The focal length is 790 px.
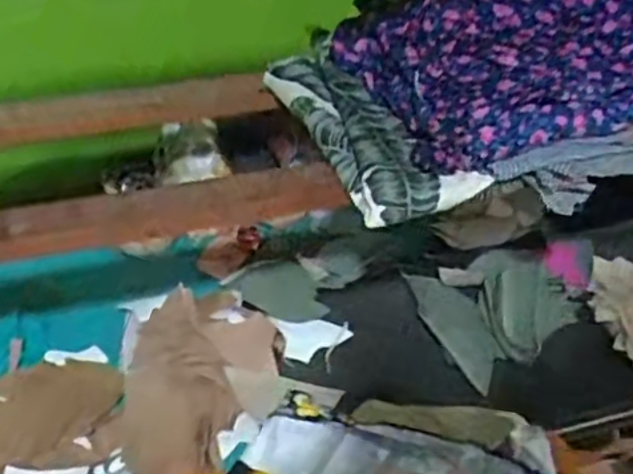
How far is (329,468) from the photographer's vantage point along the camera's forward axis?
1.907 feet

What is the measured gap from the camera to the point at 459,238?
0.94 metres

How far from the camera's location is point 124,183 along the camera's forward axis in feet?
3.06

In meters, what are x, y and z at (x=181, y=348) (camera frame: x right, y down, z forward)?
(-0.128, 0.107, 0.768)

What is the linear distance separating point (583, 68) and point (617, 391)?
356 mm

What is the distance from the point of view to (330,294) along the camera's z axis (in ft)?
2.88

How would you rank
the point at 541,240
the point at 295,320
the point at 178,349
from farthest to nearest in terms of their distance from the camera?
the point at 541,240, the point at 295,320, the point at 178,349

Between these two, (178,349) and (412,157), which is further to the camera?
(178,349)

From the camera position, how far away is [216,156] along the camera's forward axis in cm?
89.0

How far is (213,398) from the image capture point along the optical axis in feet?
2.51

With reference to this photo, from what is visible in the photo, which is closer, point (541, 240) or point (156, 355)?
point (156, 355)

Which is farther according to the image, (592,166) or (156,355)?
(156,355)

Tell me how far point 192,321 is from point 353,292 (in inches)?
7.22

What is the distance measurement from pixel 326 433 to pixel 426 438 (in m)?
0.08

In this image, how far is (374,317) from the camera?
0.86 meters

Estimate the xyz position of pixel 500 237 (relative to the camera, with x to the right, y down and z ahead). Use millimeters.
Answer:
(221, 0, 942)

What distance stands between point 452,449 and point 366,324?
0.28 meters

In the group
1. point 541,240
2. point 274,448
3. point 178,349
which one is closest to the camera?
point 274,448

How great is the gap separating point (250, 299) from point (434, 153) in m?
0.33

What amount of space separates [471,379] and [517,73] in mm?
339

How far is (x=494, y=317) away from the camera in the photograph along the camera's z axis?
2.755 feet

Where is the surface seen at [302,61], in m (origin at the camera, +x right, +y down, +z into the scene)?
(-0.012, -0.161, 0.744)

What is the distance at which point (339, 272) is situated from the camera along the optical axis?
2.934 ft
